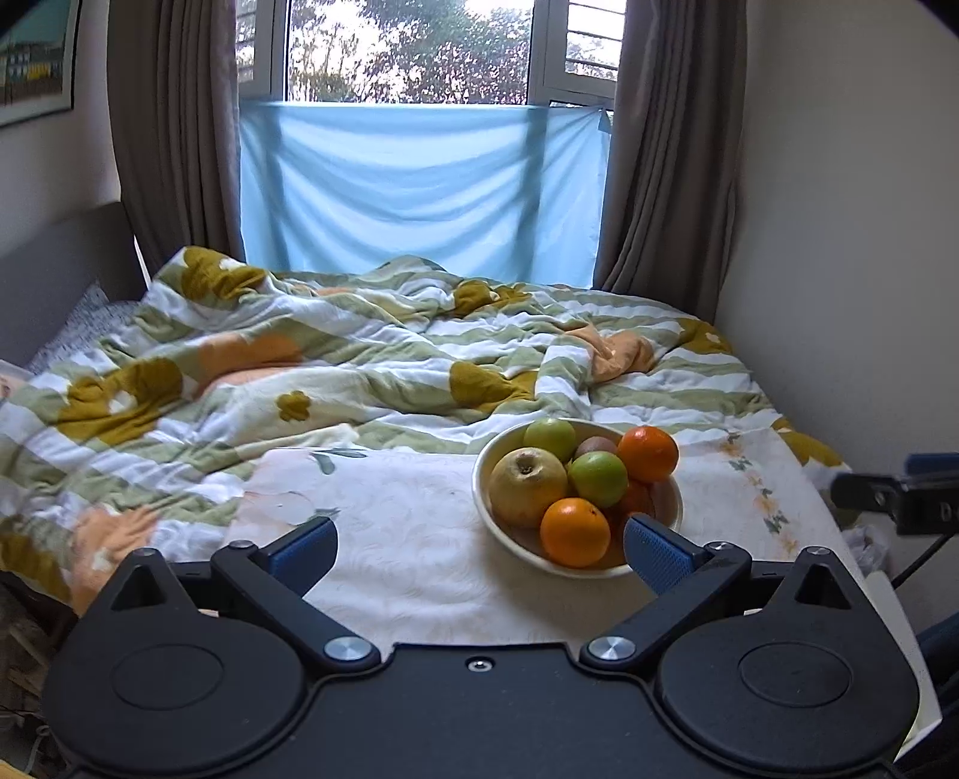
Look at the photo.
Operator: Is the big orange at (574, 531) more than 9.4cm wide, edge to edge? True or false?
Robot: False.
Operator: What's the camera depth reading for the big orange at (574, 531)? No need to be exact.
Robot: Close to 33cm.
